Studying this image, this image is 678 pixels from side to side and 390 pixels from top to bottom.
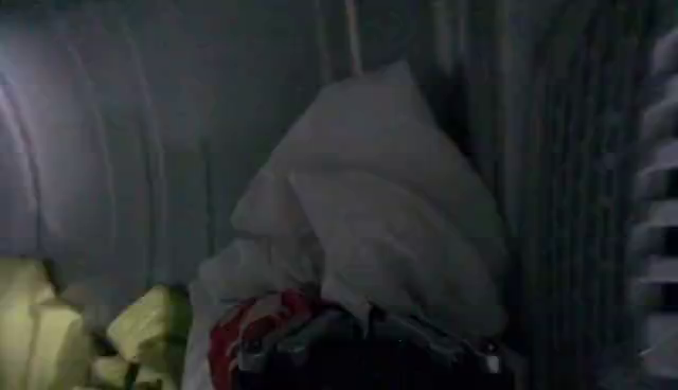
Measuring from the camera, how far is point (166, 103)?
0.904ft

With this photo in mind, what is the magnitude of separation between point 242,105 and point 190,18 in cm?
7.7

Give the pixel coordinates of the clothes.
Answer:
(371, 223)

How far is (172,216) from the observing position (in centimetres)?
28.6

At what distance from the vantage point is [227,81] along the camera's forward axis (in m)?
0.25

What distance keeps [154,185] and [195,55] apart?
111mm

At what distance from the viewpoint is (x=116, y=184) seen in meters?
0.30

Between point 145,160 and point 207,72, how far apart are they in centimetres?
9.3

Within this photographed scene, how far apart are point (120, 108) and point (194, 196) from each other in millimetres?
104

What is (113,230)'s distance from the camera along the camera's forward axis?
31.0 cm

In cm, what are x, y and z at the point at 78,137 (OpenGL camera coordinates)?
(-23.5, 5.6, -31.2)

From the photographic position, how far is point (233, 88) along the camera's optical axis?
0.831ft

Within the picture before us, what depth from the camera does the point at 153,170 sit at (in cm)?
28.8

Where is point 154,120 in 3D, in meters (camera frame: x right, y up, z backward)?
(-0.151, 0.064, -0.282)

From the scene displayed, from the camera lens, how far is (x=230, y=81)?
0.25 meters
